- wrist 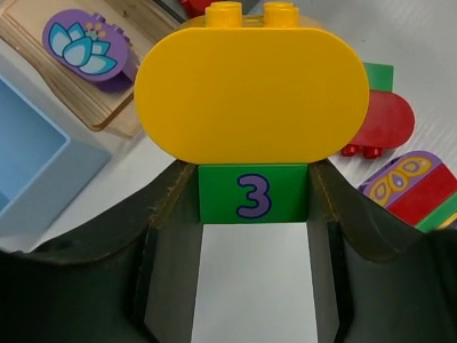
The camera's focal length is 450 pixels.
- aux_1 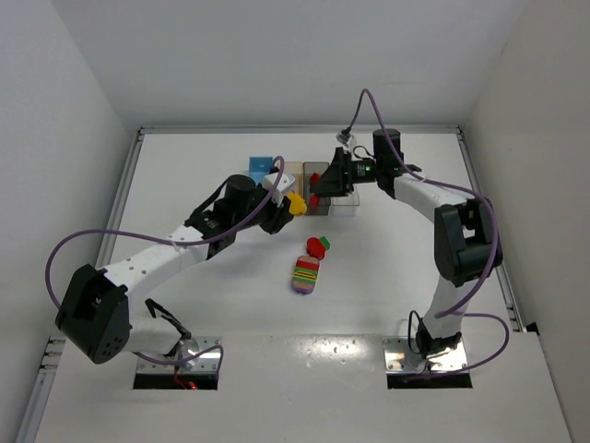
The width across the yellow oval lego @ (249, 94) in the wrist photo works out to 4 cm.
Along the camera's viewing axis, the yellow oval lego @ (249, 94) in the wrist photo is 12 cm out.
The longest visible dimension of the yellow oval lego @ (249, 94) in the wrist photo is 6 cm.
